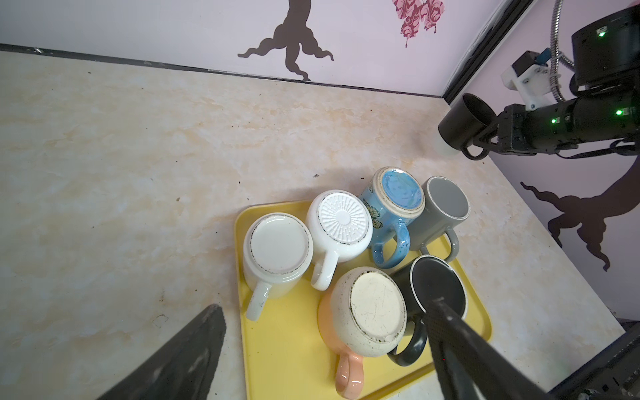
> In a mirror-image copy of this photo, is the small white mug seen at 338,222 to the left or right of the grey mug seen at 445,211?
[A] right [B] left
[A] right
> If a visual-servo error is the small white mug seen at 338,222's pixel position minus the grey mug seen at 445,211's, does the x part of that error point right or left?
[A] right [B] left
[B] left
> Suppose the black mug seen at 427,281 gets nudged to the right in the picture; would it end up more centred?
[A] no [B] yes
[A] no
